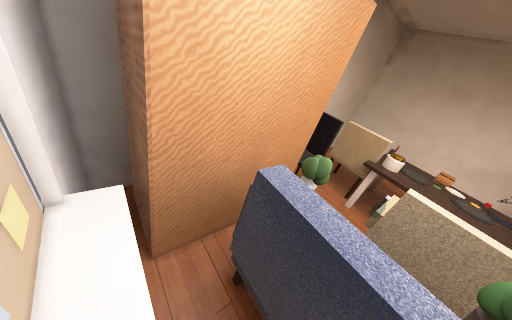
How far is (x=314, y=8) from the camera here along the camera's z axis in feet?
3.29

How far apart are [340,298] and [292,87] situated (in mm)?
1171

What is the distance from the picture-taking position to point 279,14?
90.7cm

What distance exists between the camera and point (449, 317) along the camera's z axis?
1.687 ft

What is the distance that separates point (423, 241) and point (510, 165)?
321.1 cm

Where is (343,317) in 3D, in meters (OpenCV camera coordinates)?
(0.294, 0.530, 0.610)

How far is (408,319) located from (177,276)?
1.46 metres

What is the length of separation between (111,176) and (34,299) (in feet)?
5.10

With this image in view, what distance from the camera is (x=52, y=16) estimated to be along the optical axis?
1064 mm

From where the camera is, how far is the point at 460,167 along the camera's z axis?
3206 mm

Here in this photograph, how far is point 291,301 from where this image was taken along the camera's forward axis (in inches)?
31.41

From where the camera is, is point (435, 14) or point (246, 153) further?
point (435, 14)

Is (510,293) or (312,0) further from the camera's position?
(312,0)

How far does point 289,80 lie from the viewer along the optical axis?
1207mm

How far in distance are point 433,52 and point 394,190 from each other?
2623mm

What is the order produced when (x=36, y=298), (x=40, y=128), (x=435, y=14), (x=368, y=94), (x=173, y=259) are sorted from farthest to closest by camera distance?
(x=368, y=94), (x=435, y=14), (x=173, y=259), (x=40, y=128), (x=36, y=298)

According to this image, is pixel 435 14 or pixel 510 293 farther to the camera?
pixel 435 14

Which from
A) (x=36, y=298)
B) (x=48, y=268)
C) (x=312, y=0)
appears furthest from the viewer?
(x=312, y=0)

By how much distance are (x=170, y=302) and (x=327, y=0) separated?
2.17 metres

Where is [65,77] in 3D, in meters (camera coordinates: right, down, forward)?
(-1.299, -0.562, 1.235)

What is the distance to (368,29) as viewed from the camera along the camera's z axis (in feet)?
9.34

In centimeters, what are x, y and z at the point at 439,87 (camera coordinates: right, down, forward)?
(330.6, -130.6, 326.5)

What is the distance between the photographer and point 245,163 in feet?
4.75
